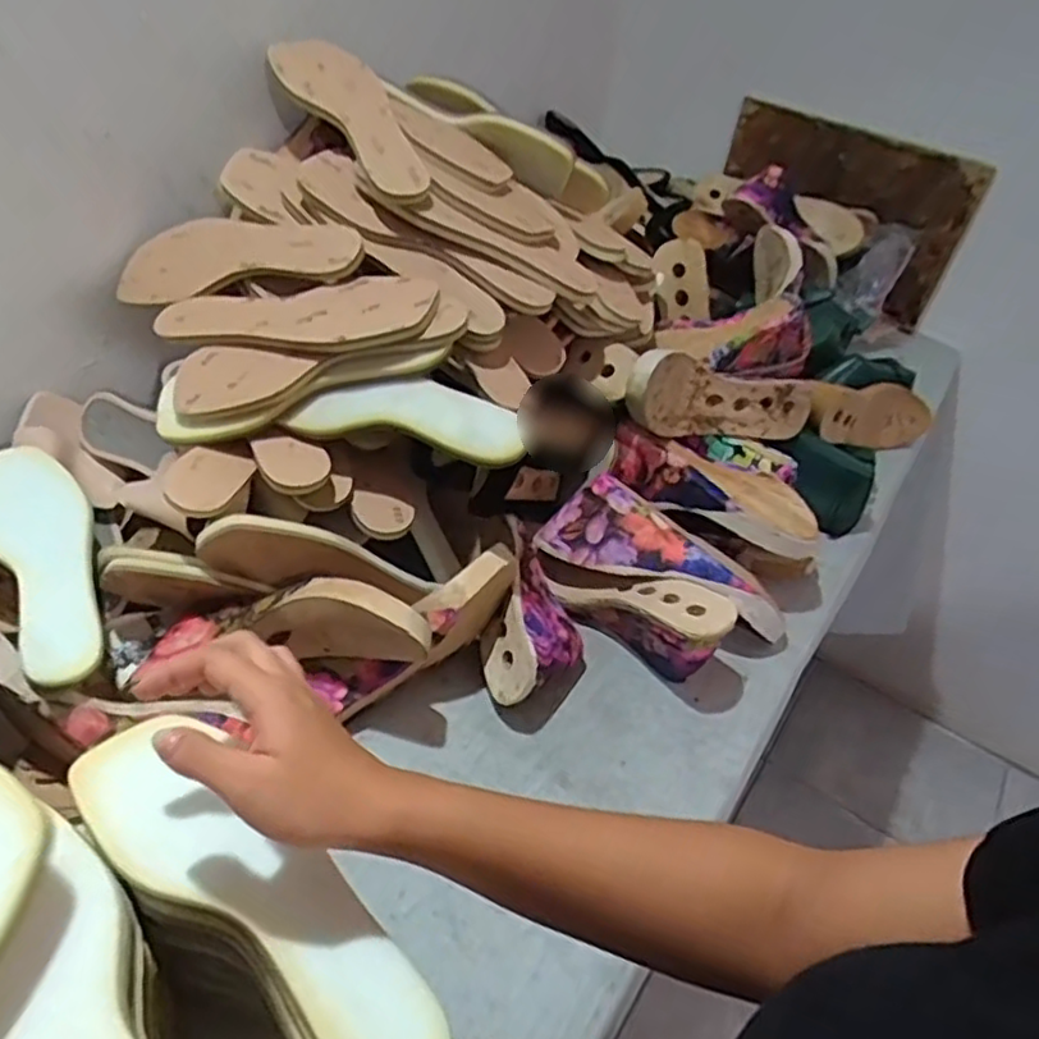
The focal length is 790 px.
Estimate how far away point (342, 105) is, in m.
0.709
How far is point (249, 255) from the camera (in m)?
0.693
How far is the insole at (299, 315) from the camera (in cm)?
65.1
